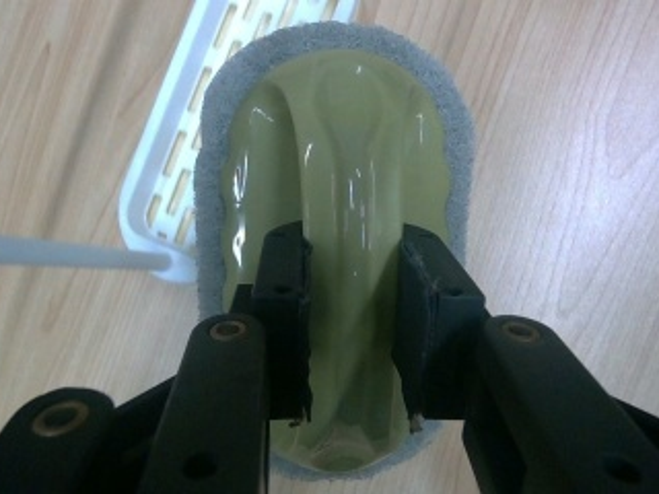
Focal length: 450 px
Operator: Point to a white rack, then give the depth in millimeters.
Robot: (167, 145), 198 mm
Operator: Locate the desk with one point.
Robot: (612, 155)
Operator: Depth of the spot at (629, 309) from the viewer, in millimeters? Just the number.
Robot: 182
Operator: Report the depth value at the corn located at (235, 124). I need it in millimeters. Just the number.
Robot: not found
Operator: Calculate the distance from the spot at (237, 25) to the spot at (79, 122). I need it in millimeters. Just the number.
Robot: 97
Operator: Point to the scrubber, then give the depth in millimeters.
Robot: (338, 186), 95 mm
